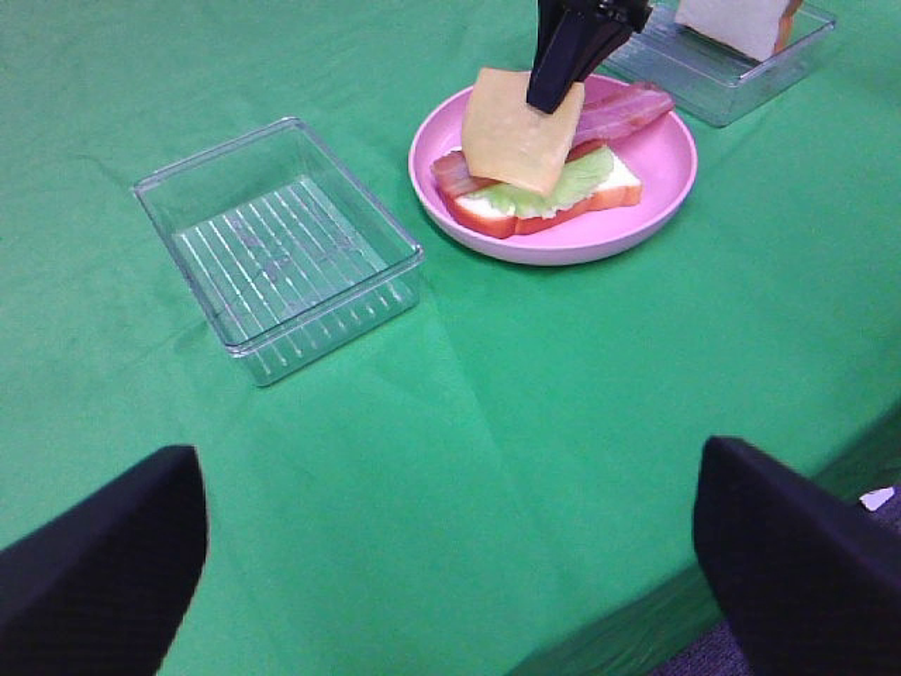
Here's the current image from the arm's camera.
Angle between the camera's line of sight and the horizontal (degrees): 52°
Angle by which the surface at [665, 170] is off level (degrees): 36°
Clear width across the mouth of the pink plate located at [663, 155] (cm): 20 cm
